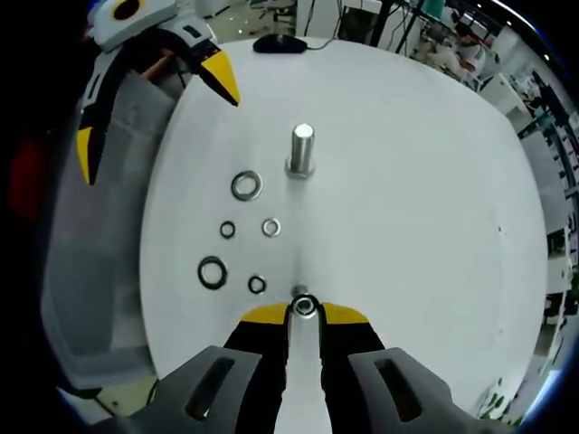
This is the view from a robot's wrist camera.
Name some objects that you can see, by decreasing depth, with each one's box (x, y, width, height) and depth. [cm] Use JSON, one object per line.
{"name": "metal washer ring", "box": [231, 170, 31, 32], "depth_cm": 20.5}
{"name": "silver metal bolt", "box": [286, 123, 29, 56], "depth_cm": 18.6}
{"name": "metal washer ring", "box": [291, 294, 28, 25], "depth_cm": 12.6}

